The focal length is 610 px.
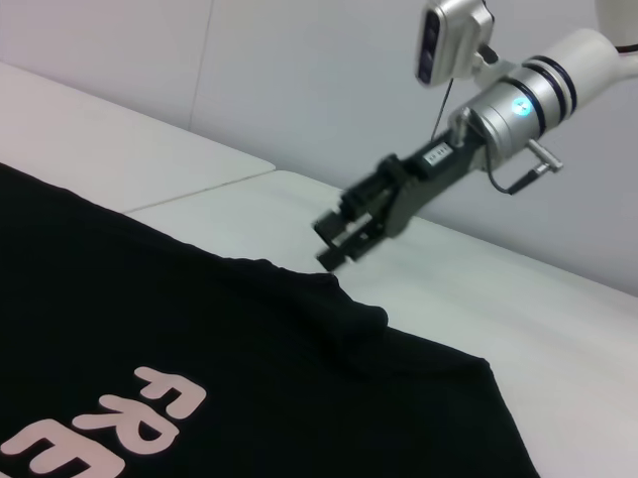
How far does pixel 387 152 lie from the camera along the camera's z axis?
2.962 feet

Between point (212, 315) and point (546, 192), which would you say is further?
point (546, 192)

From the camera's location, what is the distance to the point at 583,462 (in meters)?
0.417

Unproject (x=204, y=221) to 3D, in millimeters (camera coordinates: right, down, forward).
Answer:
(-121, -19, 647)

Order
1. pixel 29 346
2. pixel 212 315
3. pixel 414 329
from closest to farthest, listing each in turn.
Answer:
pixel 29 346
pixel 212 315
pixel 414 329

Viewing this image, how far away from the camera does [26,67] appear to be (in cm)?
105.2

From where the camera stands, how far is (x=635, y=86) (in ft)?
2.546

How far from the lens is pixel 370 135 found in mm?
903

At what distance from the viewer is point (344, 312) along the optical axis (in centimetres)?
49.7

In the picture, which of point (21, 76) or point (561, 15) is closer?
point (561, 15)

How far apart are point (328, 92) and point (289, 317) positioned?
1.668 ft

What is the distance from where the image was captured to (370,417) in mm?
388

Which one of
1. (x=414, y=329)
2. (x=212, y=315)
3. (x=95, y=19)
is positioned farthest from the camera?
(x=95, y=19)

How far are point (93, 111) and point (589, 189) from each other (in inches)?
28.21

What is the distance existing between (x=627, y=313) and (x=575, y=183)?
0.188 metres

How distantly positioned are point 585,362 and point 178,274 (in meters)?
0.374

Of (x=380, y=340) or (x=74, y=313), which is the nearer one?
(x=74, y=313)

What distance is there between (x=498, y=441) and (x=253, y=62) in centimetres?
69.4

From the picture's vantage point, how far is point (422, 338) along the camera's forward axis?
0.512 meters

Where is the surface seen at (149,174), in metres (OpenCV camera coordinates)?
(-0.203, -0.077, 0.737)

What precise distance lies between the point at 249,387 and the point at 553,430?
225 millimetres

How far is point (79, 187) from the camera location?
0.635 meters

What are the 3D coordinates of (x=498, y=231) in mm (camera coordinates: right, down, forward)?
(254, -11, 880)
